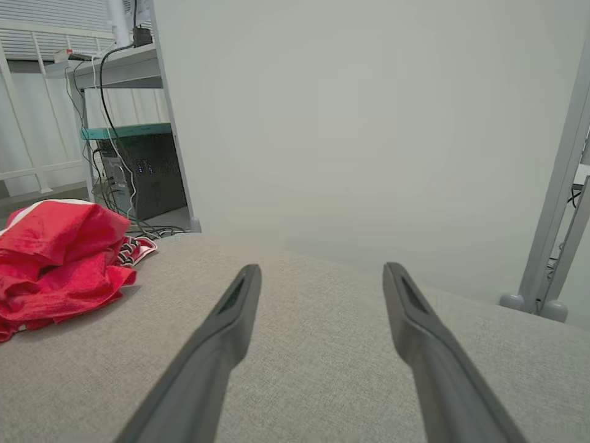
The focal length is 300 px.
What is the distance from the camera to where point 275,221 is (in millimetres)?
872

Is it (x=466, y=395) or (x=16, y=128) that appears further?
(x=16, y=128)

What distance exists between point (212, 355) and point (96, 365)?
0.265 metres

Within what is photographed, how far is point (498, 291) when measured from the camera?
0.561 m

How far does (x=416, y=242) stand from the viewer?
2.082ft

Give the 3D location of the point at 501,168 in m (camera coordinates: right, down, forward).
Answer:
(0.355, -0.092, 0.507)

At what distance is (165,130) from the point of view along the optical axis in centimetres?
180.1

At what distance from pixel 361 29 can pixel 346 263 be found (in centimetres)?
49.8

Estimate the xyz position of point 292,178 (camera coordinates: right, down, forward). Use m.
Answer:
(-0.008, -0.109, 0.791)

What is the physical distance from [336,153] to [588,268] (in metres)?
0.519

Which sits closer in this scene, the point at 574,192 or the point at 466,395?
the point at 466,395

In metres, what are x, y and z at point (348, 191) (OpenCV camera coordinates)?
(0.123, -0.068, 0.702)

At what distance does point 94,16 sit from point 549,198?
3.196 meters

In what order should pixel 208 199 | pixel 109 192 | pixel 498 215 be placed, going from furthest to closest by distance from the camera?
pixel 109 192
pixel 208 199
pixel 498 215

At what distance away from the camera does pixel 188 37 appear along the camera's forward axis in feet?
2.804

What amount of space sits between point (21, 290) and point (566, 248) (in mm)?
765

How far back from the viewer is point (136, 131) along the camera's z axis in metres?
1.660

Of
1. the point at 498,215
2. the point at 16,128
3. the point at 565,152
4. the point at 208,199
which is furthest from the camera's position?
the point at 16,128

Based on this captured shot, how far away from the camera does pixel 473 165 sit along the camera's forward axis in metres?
0.532

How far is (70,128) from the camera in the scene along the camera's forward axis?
240.9 cm

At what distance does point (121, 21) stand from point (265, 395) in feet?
4.661

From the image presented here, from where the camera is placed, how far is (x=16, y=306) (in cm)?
31.2

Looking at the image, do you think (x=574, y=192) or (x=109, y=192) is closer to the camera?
(x=574, y=192)
